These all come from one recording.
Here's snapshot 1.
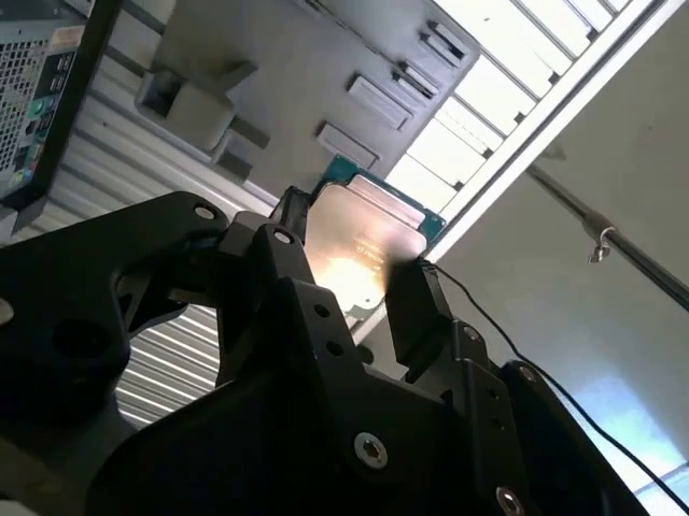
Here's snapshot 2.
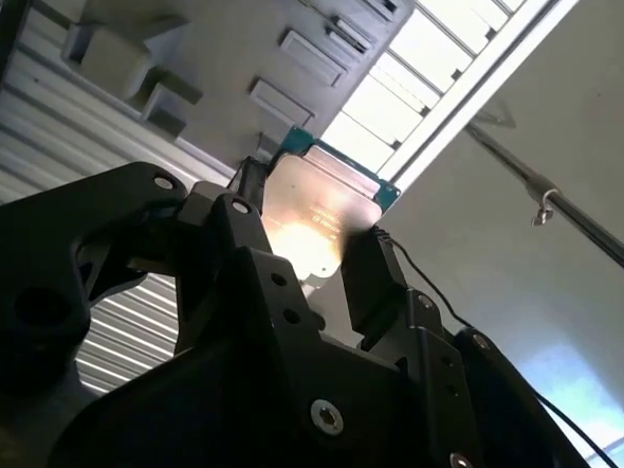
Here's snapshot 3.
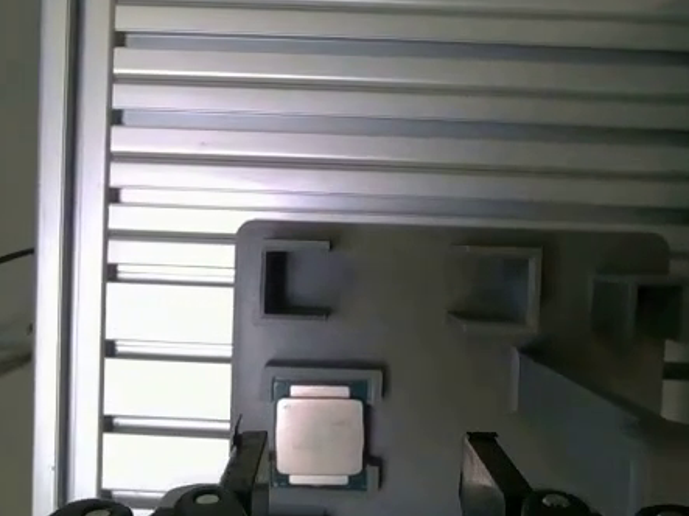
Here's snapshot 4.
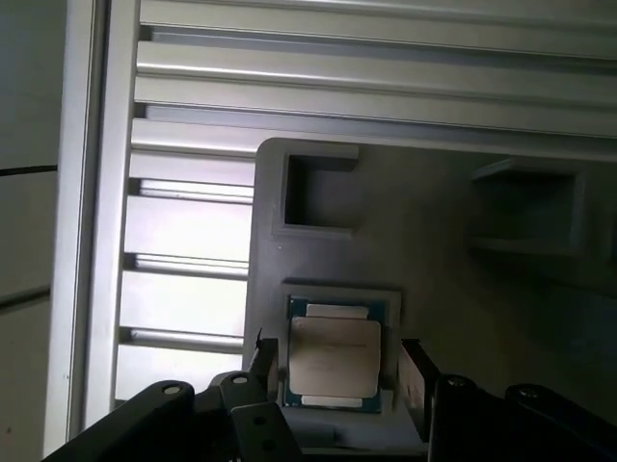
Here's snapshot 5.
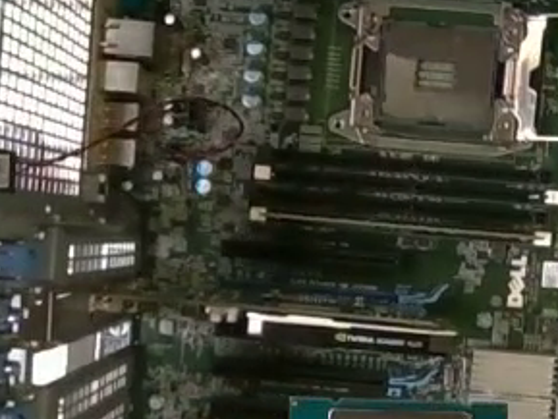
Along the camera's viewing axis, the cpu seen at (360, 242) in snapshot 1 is fourteen centimetres out.
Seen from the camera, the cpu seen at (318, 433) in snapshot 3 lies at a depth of twenty-nine centimetres.
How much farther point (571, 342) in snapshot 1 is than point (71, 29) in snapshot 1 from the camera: one hundred thirty-three centimetres.
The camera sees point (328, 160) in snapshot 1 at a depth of thirty-nine centimetres.
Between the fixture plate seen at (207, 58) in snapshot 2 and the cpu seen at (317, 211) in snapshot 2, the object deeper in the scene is the fixture plate.
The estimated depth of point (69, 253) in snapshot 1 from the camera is seven centimetres.
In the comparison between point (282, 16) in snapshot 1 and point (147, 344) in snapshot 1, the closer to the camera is point (282, 16) in snapshot 1.
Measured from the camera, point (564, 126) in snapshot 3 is thirty-two centimetres away.
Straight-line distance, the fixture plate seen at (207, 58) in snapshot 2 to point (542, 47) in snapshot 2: one hundred thirteen centimetres.
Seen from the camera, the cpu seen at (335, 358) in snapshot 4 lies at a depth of eighteen centimetres.
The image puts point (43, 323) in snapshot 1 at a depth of six centimetres.
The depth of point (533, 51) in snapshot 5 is thirty-seven centimetres.
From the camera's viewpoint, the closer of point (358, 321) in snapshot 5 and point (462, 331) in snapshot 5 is point (358, 321) in snapshot 5.
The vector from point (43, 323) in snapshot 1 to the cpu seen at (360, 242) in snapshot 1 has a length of ten centimetres.
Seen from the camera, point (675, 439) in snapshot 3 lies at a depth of eighteen centimetres.
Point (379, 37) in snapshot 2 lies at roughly thirty-four centimetres from the camera.
